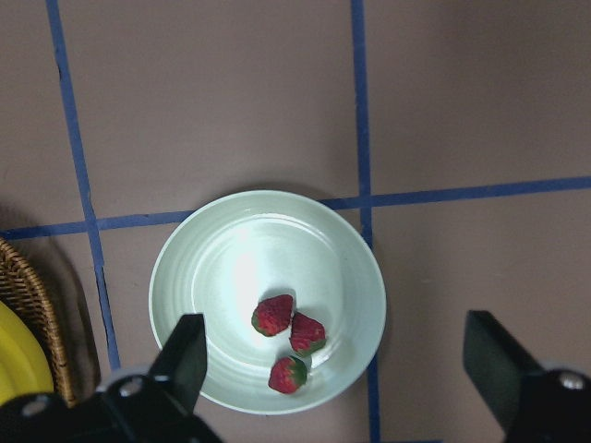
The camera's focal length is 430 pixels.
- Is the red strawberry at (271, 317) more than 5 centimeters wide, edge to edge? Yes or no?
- no
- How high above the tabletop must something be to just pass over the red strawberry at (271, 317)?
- around 3.3 centimeters
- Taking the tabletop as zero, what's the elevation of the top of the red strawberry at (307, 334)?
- around 2.6 centimeters
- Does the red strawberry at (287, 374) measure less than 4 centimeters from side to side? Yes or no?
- yes
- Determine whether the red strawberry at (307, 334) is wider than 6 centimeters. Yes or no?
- no
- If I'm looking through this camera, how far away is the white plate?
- around 36.6 centimeters
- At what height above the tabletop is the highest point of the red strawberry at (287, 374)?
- around 3.5 centimeters
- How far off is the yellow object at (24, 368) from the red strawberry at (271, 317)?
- around 20.9 centimeters
